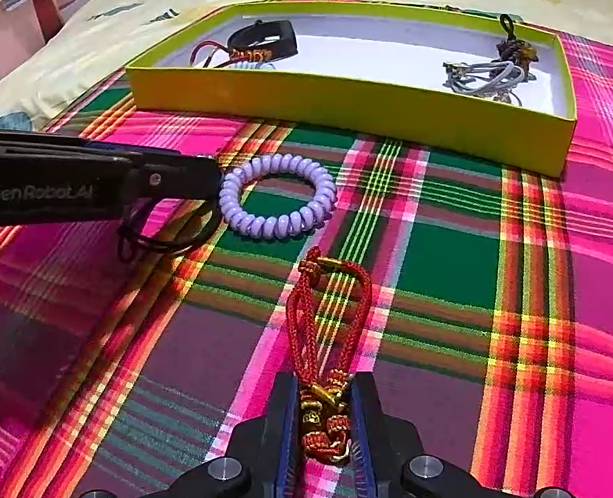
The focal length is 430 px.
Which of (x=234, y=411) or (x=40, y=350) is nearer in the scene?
(x=234, y=411)

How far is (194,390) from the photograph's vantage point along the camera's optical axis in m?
0.130

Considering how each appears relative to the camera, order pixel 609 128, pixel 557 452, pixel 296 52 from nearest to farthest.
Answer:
pixel 557 452 → pixel 609 128 → pixel 296 52

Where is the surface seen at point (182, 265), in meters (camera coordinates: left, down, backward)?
(0.051, 0.006, -0.168)

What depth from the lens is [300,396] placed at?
0.118m

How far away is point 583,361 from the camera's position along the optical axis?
0.119 meters

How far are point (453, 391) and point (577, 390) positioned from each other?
0.143ft

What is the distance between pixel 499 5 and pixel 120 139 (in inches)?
28.66

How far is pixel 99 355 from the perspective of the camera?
5.59 inches

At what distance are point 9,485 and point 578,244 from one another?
0.241 metres

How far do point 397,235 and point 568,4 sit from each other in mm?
945

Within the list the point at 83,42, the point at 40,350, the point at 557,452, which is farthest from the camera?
the point at 83,42

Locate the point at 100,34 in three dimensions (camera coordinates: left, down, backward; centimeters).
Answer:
(42.3, -44.5, -72.2)

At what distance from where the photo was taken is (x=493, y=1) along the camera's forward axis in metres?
0.670

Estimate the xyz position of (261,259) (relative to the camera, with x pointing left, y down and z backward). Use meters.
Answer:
(0.018, 0.004, -0.166)

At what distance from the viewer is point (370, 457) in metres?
0.077

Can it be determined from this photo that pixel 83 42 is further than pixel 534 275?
Yes

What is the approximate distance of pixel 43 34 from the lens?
1045 millimetres

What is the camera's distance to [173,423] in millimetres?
122

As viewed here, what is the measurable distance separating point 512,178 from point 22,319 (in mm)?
236

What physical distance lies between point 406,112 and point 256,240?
97 millimetres

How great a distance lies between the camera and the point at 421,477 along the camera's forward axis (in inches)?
2.68
